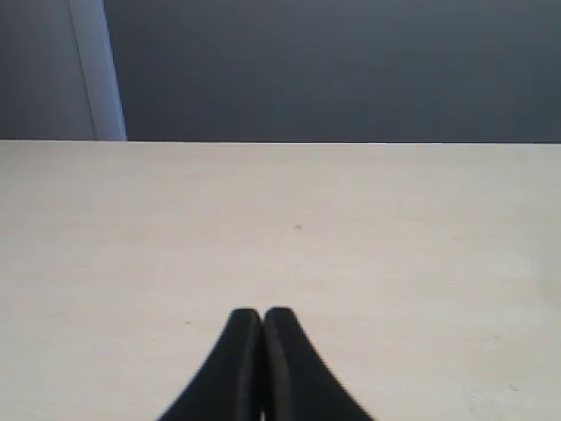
How far from the camera would you say the spot at pixel x=120, y=173 is?
Answer:
541 mm
How far away from the viewer does the spot at pixel x=372, y=185 sit?
Answer:
509 mm
If you stretched a string from the spot at pixel x=85, y=228 straight to the spot at pixel x=127, y=44, how long would it be?
Answer:
376 mm
If I'm looking through this camera, how far away is the spot at pixel x=85, y=228?
Answer:
452 mm
How far does the camera sit from the spot at pixel x=472, y=16?
Answer:
689 mm
